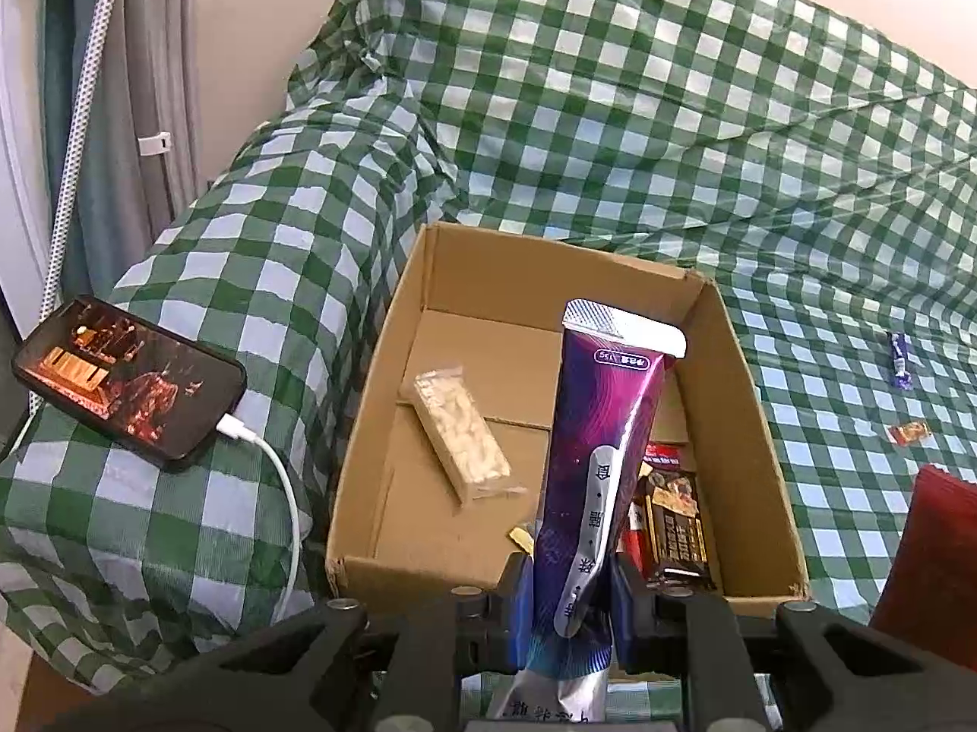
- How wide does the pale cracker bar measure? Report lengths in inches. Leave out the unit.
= 1.8
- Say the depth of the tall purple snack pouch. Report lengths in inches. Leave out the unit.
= 6.0
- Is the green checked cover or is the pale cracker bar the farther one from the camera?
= green checked cover
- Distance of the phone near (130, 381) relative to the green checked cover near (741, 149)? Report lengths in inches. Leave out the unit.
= 29.6
